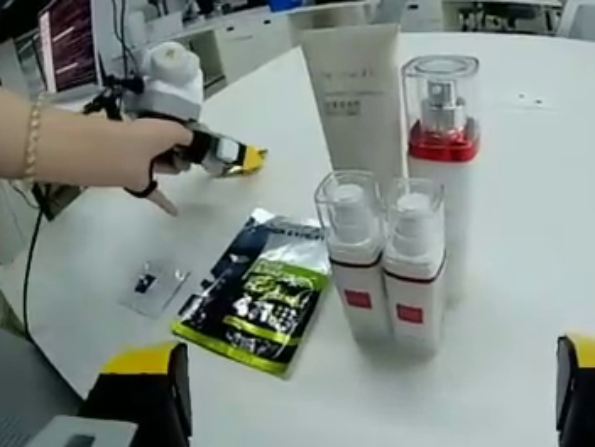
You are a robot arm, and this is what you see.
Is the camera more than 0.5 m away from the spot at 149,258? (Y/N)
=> N.
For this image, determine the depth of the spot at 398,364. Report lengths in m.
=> 0.217 m or so.
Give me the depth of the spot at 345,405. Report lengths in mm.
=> The spot at 345,405 sits about 205 mm away.
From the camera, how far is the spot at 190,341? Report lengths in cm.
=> It's 27.6 cm away.
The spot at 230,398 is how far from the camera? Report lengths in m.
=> It's about 0.228 m away.
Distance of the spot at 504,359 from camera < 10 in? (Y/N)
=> Y.
